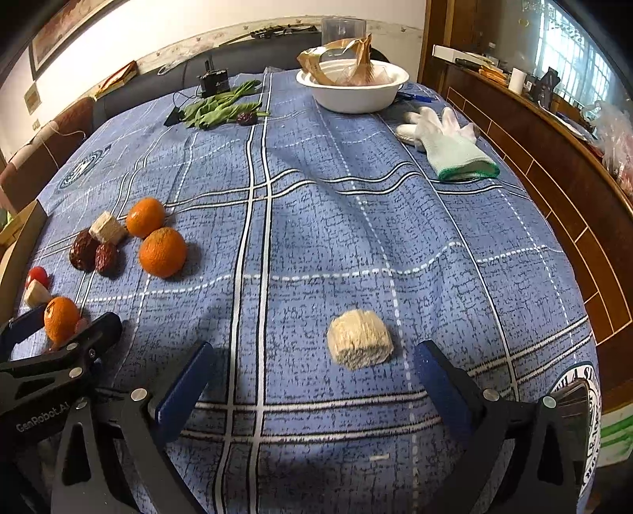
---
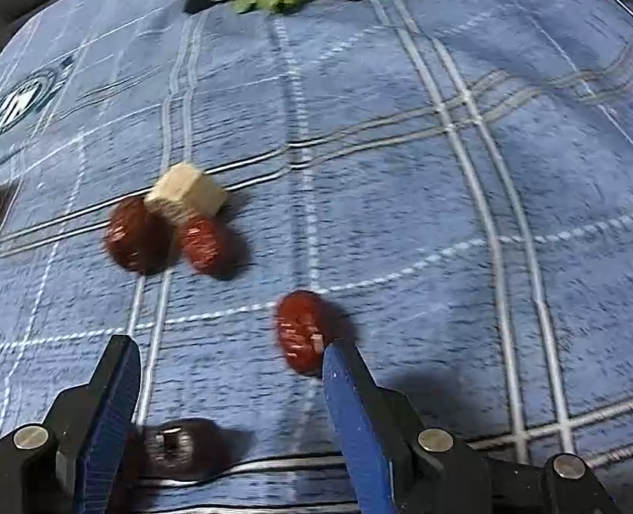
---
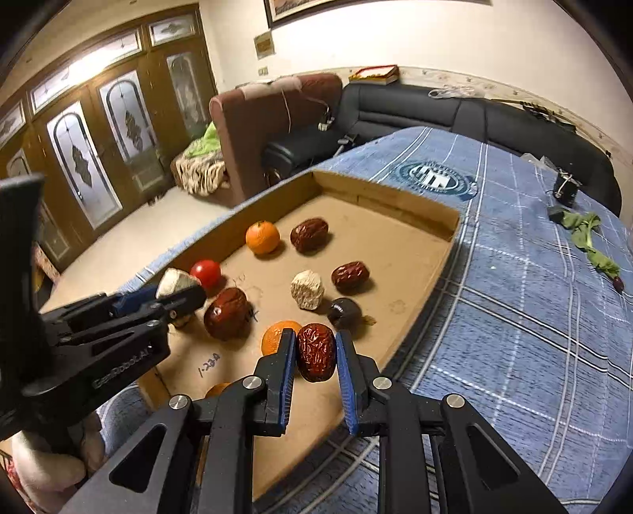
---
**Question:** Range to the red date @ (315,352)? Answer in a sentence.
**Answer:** It's about 10.8cm away.

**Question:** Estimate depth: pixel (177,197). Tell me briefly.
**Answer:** 237.8cm, roughly.

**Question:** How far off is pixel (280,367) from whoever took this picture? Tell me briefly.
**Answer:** About 8.9cm from the camera.

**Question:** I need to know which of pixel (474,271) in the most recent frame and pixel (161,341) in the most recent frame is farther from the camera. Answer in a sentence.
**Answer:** Pixel (474,271) in the most recent frame is deeper.

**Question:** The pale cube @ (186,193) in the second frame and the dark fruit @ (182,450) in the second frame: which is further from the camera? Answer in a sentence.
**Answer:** The pale cube is the more distant one.

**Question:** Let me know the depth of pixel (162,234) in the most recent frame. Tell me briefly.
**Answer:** Somewhere near 188.2cm.

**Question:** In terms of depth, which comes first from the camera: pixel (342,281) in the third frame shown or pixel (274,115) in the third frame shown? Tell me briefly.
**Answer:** Pixel (342,281) in the third frame shown.

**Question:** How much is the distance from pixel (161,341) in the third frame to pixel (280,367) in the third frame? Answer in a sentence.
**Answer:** I'd say 5.6cm.

